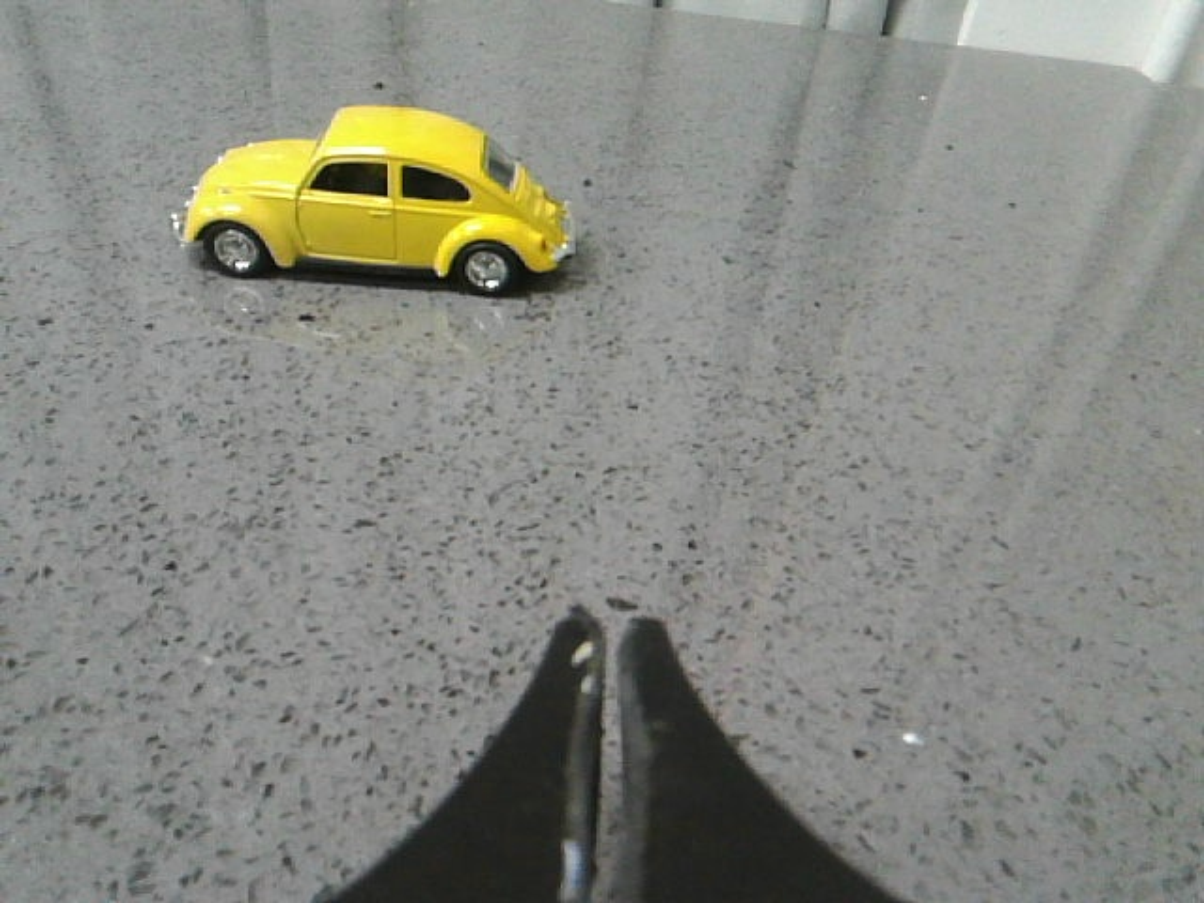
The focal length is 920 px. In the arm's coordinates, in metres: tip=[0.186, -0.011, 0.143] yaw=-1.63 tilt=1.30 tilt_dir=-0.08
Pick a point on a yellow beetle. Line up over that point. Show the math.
Yellow beetle: pixel (403, 187)
Spot straight below the gripper: (594, 861)
Error right in the picture ≈ -0.054 m
Error up in the picture ≈ 0.168 m
Picture right, in the arm's axes = (cos(yaw), sin(yaw)) = (cos(-1.63), sin(-1.63)) = (-0.059, -0.998)
Picture up, in the arm's axes = (-sin(yaw), cos(yaw)) = (0.998, -0.059)
Move = error right × picture right + error up × picture up = -0.054 × (-0.059, -0.998) + 0.168 × (0.998, -0.059) = (0.171, 0.044) m
Target = tip + move = (0.186, -0.011) + (0.171, 0.044) = (0.357, 0.033) m
Distance to move = √(0.171² + 0.044²) = 0.177 m
Already lined up (within 0.02 m)? 0.177 ≥ 0.02, so no
